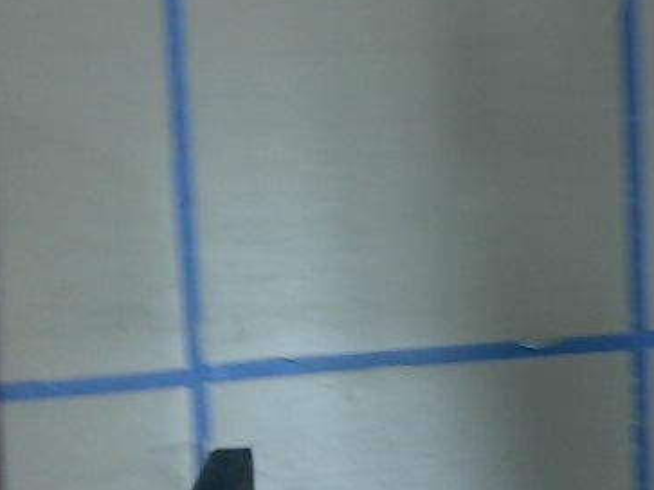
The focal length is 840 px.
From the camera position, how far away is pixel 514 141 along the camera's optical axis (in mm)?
440

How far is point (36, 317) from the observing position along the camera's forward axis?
0.47 m

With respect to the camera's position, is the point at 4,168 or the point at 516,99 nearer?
the point at 516,99

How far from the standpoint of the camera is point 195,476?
478 mm

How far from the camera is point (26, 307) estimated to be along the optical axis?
0.47 metres

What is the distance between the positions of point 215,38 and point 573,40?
0.629 feet

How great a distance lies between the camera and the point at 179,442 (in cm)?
47.7

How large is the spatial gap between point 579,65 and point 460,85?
2.54 inches

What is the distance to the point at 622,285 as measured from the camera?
44.5 centimetres

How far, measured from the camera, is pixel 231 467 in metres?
0.15

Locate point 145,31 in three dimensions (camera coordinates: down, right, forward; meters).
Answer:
(-0.114, -0.097, 0.449)

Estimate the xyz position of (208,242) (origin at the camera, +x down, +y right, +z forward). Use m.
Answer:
(-0.002, -0.064, 0.461)

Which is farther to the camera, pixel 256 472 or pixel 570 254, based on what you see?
pixel 256 472

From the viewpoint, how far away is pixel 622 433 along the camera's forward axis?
0.46m

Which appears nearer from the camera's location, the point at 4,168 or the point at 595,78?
the point at 595,78

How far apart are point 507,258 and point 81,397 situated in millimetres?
244

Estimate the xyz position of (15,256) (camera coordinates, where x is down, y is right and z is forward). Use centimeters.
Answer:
(0.6, -16.7, 47.1)

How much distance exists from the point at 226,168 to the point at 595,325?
218mm

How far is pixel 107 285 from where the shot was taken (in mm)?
469

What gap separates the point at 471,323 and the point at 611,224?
0.09m

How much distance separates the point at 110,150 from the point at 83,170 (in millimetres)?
18
